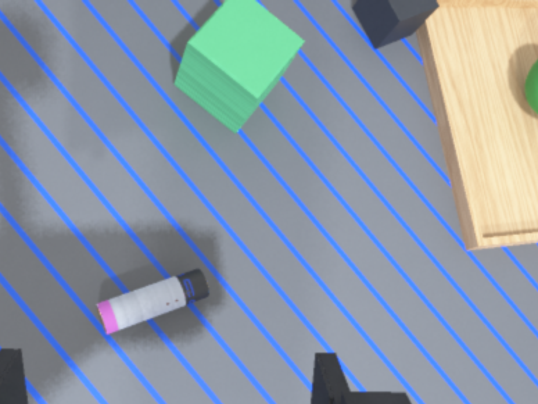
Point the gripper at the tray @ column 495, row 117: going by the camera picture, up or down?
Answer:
Up, as the camera sees it.
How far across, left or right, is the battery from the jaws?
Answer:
Maybe 0.014 m to the left.
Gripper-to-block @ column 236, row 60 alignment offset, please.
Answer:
Needs 0.023 m to the right and 0.077 m up to point at the block @ column 236, row 60.
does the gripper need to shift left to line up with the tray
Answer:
No
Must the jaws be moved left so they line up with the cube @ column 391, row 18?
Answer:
No
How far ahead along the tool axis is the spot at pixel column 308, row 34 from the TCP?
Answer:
Roughly 0.211 m ahead of the tips.
